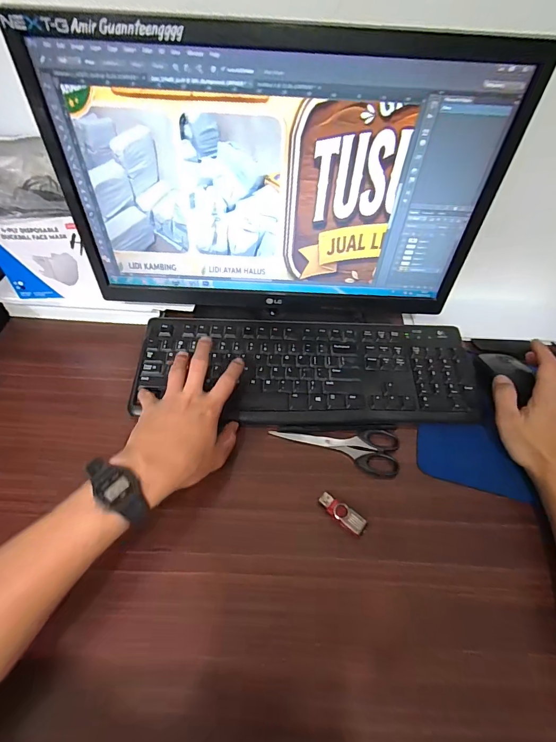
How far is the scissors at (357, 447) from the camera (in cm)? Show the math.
Opposite edges: (271, 435), (395, 436)
Real span across the line of sight ≈ 14.8 cm
Span in pixels = √((395 - 271)² + (436 - 435)²) = 124 px
Focal length ≈ 370 px
Distance from the camera = focal length · real span / span in pixels = 370 · 14.8 / 124 = 44.2 cm
